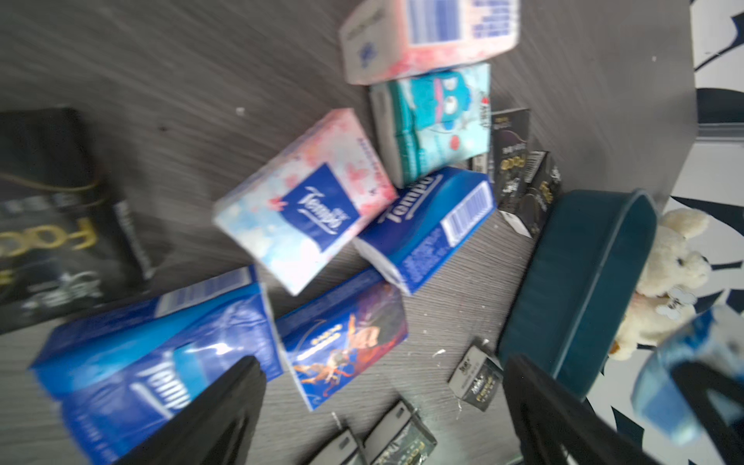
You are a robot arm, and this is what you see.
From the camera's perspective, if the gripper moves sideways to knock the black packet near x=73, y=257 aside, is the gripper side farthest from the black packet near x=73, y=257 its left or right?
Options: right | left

right

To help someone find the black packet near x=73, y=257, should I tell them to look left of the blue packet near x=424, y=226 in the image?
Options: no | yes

yes

